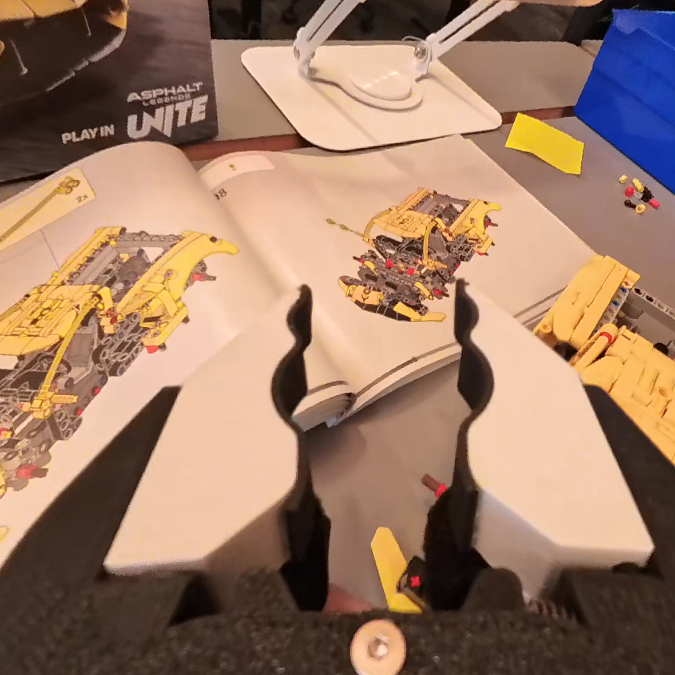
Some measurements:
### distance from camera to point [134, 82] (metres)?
0.293 m

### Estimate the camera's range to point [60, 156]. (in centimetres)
29.9 cm

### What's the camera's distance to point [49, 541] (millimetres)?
70 mm

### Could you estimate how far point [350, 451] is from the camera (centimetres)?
22.6 cm

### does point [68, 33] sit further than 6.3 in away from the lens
yes

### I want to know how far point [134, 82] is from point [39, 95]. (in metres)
0.051 m

